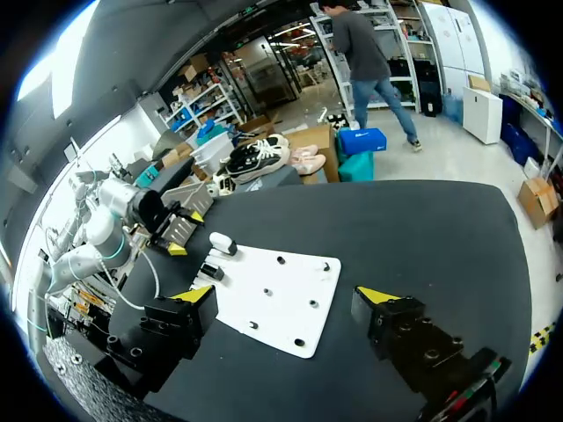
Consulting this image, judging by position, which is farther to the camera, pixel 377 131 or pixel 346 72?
pixel 346 72

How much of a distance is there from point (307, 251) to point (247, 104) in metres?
3.528

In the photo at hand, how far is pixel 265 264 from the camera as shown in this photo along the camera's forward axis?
330mm

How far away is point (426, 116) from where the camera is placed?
70.74 inches

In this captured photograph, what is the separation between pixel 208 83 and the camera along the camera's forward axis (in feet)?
8.590

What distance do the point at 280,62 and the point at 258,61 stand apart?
57.3 centimetres

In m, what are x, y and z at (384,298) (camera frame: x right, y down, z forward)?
(0.051, 0.040, 0.080)

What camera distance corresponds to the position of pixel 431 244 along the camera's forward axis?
22.7 cm

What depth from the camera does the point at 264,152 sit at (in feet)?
2.572

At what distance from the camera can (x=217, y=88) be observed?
2766mm

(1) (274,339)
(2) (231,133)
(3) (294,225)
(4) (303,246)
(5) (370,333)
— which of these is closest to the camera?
(5) (370,333)

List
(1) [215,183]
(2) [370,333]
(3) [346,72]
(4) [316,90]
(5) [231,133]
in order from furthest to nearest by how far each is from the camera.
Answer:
(4) [316,90]
(5) [231,133]
(3) [346,72]
(1) [215,183]
(2) [370,333]

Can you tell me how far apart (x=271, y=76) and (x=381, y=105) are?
3079mm

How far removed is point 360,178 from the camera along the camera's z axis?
3.834 ft

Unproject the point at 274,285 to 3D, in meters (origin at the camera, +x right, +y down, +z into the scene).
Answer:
(-0.017, 0.106, 0.293)

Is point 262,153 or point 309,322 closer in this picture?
point 309,322

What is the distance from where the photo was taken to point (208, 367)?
22.8cm

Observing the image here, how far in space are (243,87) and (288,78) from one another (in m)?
1.813

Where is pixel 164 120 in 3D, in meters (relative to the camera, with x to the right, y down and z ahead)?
(-3.348, -2.762, 3.771)

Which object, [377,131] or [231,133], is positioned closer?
[377,131]

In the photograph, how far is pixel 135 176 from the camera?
3.043 metres

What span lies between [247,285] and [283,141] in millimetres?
732

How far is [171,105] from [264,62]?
2567 mm
